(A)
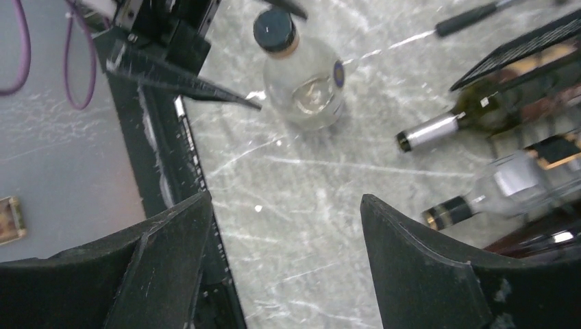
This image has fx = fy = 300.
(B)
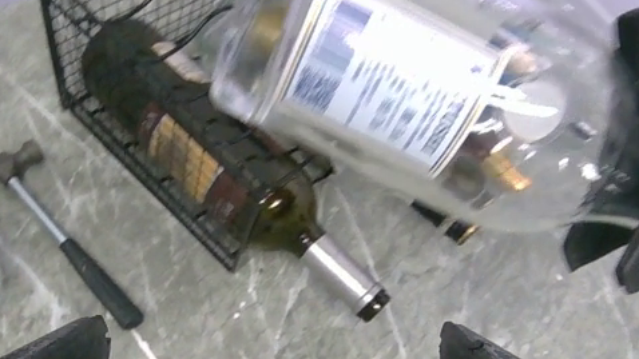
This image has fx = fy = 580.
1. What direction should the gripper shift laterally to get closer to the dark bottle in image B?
left
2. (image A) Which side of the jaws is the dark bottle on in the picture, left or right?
right
